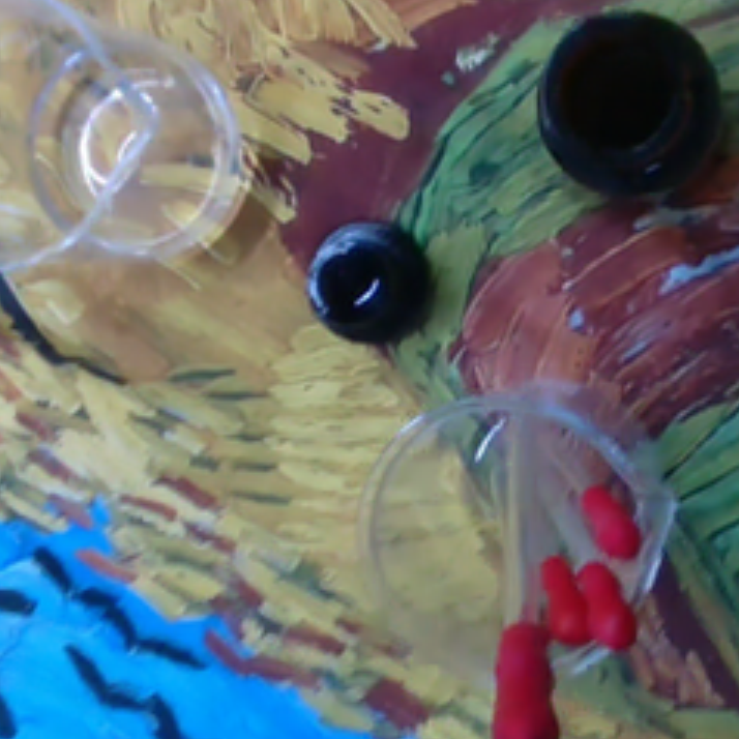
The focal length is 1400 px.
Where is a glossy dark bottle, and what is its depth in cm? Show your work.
Location: (631, 104)
Edges: (630, 13), (630, 194)
Apparent size = 194 - 13 = 181 px
True size ≈ 5.1 cm
Depth = focal length · true size / apparent size = 1400 · 5.1 / 181 = 39.4 cm
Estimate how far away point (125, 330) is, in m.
0.523
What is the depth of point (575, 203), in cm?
49.5
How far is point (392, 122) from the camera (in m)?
0.501
